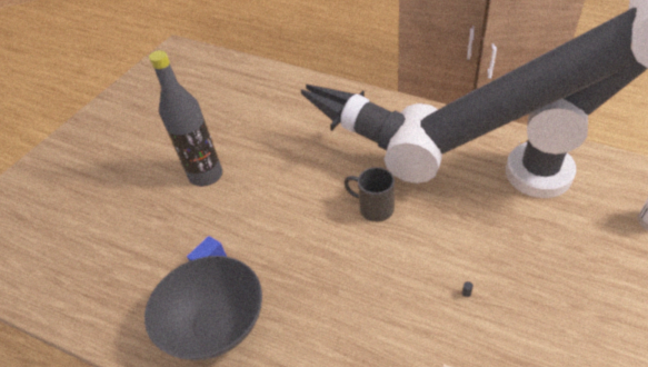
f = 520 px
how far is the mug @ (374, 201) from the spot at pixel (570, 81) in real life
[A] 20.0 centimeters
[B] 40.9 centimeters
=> [B] 40.9 centimeters
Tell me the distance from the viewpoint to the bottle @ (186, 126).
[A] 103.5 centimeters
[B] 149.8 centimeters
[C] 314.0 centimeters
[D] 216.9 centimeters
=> [A] 103.5 centimeters
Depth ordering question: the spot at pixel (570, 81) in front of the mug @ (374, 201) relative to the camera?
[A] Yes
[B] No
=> [A] Yes
